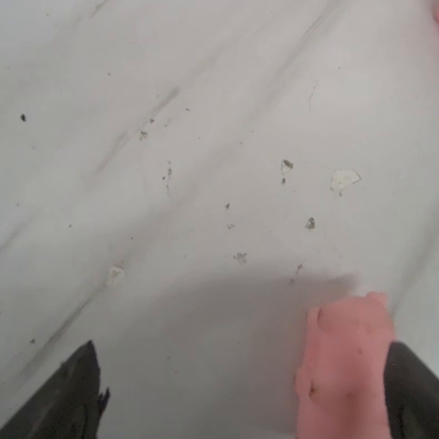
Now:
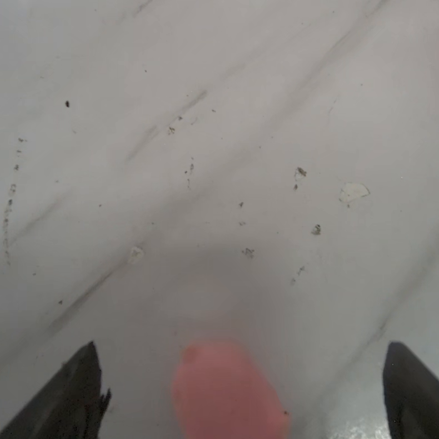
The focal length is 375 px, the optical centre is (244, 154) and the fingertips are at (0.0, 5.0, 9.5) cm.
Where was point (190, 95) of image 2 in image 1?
[161, 95]
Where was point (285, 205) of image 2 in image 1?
[275, 201]
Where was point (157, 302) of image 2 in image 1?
[145, 324]
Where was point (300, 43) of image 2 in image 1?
[272, 31]
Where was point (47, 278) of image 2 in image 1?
[15, 315]
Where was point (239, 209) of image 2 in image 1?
[226, 211]
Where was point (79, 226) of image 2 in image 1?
[48, 251]
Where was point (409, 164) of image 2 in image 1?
[397, 144]
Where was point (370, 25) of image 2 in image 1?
[341, 8]
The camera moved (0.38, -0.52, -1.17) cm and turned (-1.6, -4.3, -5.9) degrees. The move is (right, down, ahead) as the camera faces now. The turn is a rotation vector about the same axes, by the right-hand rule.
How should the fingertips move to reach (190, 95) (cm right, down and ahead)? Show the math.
Same point in image 1: (161, 95)
Lens distortion: small
Corrected for the turn = (161, 95) rotated by (1.6, 4.3, 5.9) degrees = (197, 78)
Parallax in y = 78 - 95 = -17 px
Pixels from centre = 78 - 154 = -76 px
Depth = (focal length * move down - pixels from centre * move ahead) / parallax = (375 * (-0.52) - (-76) * (-1.17)) / (-17) = (-195 - 88.92) / (-17) = -283.92 / (-17) = 16.7 cm
Right of the camera = (x - centre x) * depth / focal length = (190 - 244) * 16.7 / 375 = -2.4 cm
Down from the camera = (y - centre y) * depth / focal length = (95 - 154) * 16.7 / 375 = -2.6 cm
From the fingertips = (right, down, depth) - fingertips = (-2.4, -2.6, 16.7) - (0.0, 5.0, 9.5) = (-2.4, -7.6, 7.2) cm
Between the fingers? no
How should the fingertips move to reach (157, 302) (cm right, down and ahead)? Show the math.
Same point in image 1: (145, 324)
Lens distortion: small
Corrected for the turn = (145, 324) rotated by (1.6, 4.3, 5.9) degrees = (160, 299)
Parallax in x = 160 - 157 = 3 px, too small to triangulate
Depth ≈ 14.5 cm
Right of the camera ≈ -3.4 cm
Down from the camera ≈ 5.3 cm
From the fingertips = (right, down, depth) - fingertips = (-3.4, 5.3, 14.5) - (0.0, 5.0, 9.5) = (-3.4, 0.3, 5.0) cm
Between the fingers? no
